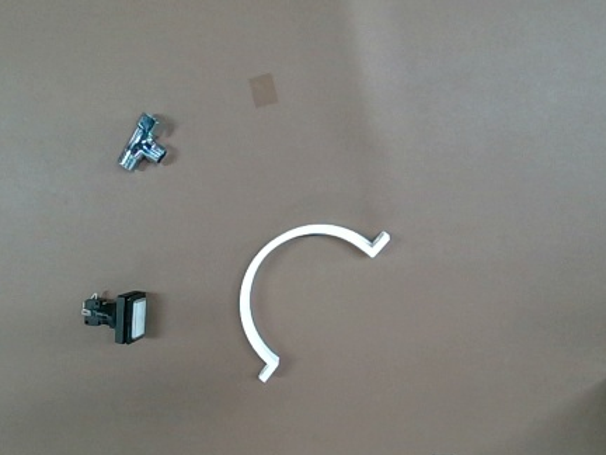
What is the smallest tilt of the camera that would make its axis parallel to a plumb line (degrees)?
4
